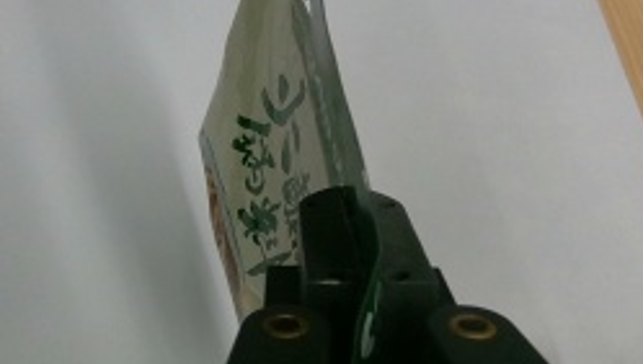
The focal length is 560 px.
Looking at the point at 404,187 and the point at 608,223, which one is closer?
the point at 404,187

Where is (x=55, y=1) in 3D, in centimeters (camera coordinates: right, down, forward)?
(-14.2, -9.6, 29.4)

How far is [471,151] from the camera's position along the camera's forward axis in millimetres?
351

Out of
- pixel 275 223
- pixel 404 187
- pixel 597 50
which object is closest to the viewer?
pixel 275 223

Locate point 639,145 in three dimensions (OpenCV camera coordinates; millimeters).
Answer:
(215, -24, 389)

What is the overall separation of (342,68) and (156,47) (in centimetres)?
10.7

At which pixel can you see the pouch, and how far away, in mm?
(275, 166), 148 mm

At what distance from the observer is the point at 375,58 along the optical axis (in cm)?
34.4

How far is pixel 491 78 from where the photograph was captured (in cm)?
36.5

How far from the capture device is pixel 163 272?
0.939 ft

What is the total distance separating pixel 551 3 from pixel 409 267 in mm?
365

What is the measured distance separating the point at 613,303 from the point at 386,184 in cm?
16.9

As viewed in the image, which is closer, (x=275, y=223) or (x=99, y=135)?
(x=275, y=223)

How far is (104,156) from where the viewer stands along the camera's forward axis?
0.288 metres

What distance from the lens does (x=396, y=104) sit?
1.123 ft

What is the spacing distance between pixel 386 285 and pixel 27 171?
0.832 ft

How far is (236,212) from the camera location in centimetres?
17.9

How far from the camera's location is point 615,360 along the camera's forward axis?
0.354 metres
